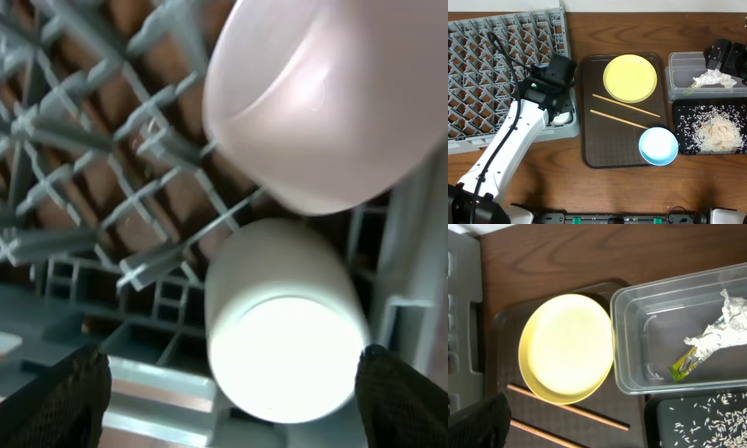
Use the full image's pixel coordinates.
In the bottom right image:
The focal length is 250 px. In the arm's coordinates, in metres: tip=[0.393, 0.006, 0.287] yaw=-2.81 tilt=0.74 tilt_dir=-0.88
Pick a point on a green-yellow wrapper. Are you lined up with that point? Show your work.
Green-yellow wrapper: pixel (685, 365)
Spot straight below the gripper: (692, 395)
Gap right in the picture ≈ -0.004 m
Gap up in the picture ≈ 0.041 m
Picture right, in the arm's axes = (cos(yaw), sin(yaw)) = (cos(-2.81), sin(-2.81)) = (-0.946, -0.326)
Picture up, in the arm's axes = (-sin(yaw), cos(yaw)) = (0.326, -0.946)
Move = gap right · picture right + gap up · picture up = -0.004 · (-0.946, -0.326) + 0.041 · (0.326, -0.946) = (0.017, -0.037) m
Target = tip + move = (0.393, 0.006) + (0.017, -0.037) = (0.410, -0.031) m
Distance to move = √(0.017² + (-0.037)²) = 0.041 m
Lined up (within 0.02 m)? 0.041 ≥ 0.02, so no
